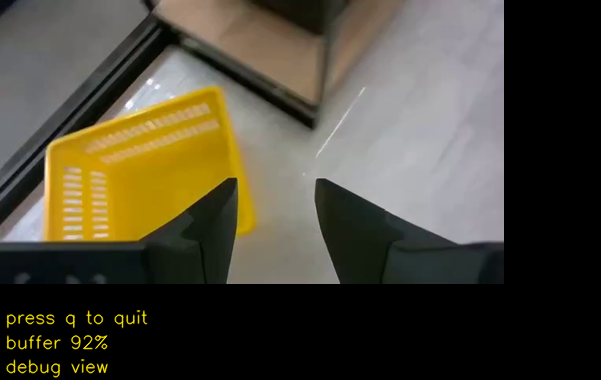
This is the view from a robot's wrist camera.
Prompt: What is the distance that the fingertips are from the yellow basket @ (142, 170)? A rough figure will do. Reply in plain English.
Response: Straight-line range from the fingertips to the yellow basket @ (142, 170): 173 millimetres.

